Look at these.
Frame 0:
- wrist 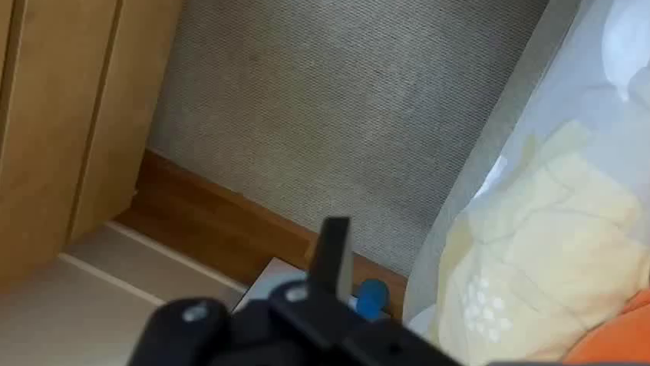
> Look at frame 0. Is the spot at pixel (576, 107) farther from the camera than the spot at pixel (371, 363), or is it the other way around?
the spot at pixel (576, 107)
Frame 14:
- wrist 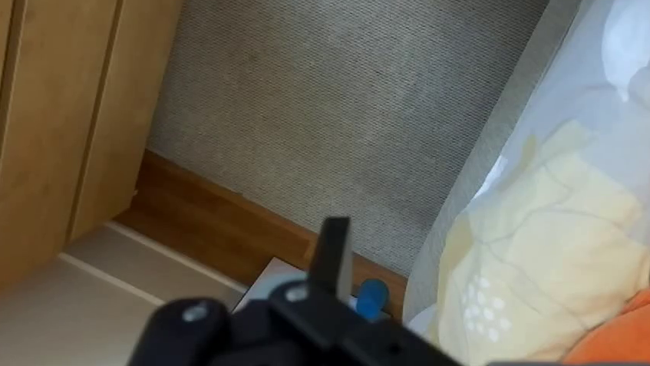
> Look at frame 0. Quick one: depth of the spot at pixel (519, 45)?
approx. 114.2 centimeters
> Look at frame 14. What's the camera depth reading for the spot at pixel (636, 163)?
approx. 51.0 centimeters
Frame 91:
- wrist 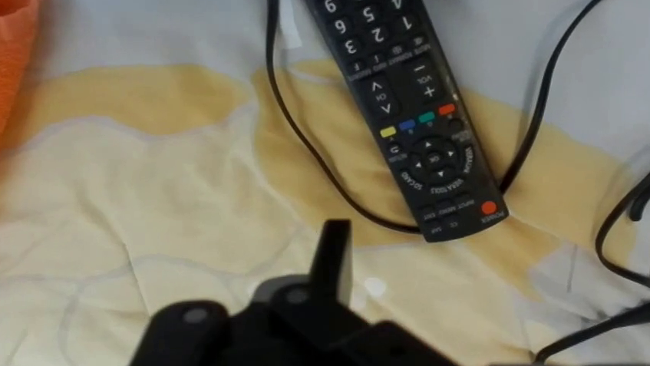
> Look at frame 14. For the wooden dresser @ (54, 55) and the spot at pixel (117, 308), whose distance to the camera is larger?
the spot at pixel (117, 308)
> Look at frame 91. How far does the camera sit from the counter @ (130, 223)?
approx. 33.4 centimeters
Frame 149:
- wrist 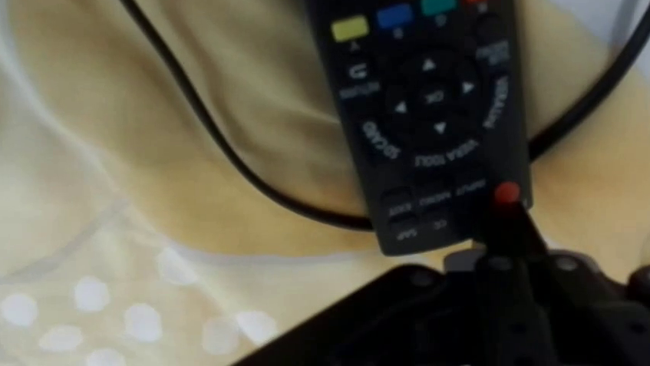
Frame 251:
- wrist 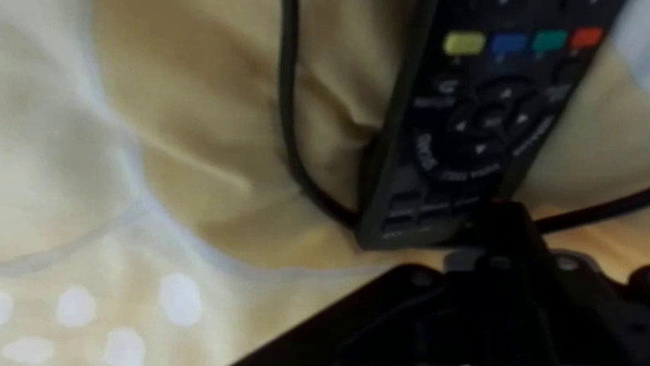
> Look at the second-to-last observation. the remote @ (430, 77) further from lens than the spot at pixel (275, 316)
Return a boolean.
false
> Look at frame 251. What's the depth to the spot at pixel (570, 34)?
approx. 10.6 centimeters
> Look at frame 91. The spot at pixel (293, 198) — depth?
approx. 32.1 centimeters
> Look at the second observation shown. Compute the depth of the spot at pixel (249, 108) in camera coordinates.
approx. 136.8 centimeters
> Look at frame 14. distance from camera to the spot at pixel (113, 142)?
approx. 135.3 centimeters
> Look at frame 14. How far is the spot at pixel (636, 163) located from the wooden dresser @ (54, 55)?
approx. 94.4 centimeters
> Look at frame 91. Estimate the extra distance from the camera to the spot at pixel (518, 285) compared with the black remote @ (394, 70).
approx. 7.1 centimeters
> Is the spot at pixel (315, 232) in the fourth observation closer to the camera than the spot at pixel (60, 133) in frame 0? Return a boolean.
true
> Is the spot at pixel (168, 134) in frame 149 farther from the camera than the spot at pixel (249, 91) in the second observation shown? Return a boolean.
false
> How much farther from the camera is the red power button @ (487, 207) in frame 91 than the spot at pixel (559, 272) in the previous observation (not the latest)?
17.9 centimeters
